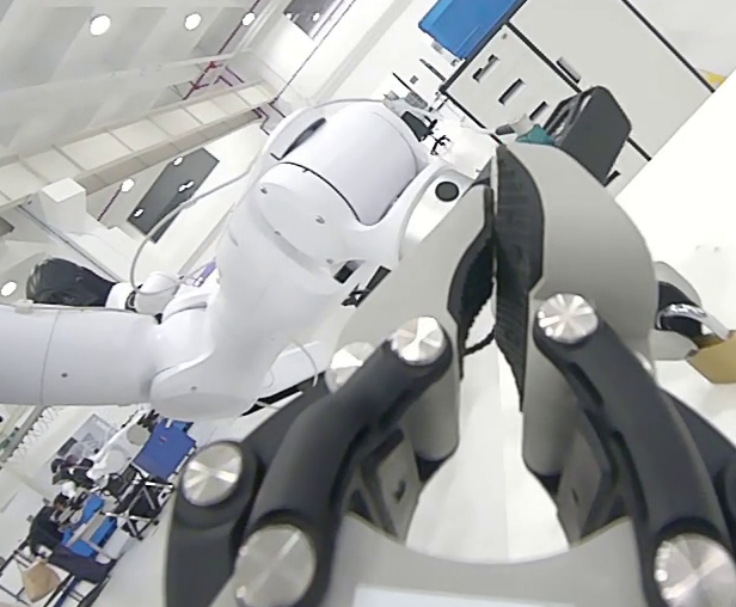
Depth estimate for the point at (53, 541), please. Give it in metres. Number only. 5.756
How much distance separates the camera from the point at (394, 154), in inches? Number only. 14.5
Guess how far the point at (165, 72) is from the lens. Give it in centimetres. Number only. 612.3
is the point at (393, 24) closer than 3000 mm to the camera No.
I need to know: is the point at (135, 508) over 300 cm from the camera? Yes.
